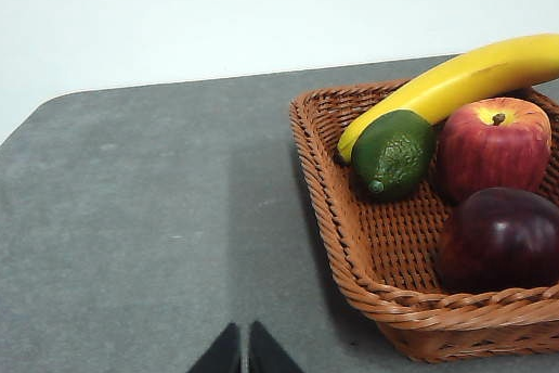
the red apple located at (493,142) or the yellow banana located at (501,66) farther away: the yellow banana
the green fruit located at (394,150) physical width: 0.053 m
the green fruit located at (394,150) range from camera: 0.340 m
depth of the brown wicker basket located at (380,245): 0.327 m
